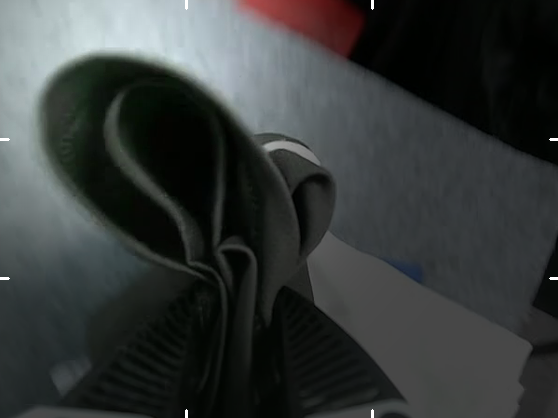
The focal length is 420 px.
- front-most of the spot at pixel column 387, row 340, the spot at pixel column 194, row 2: The spot at pixel column 387, row 340
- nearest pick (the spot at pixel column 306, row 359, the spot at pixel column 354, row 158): The spot at pixel column 306, row 359
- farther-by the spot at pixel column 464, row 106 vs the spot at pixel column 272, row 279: 0.38 m
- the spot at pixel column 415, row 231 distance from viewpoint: 0.30 m
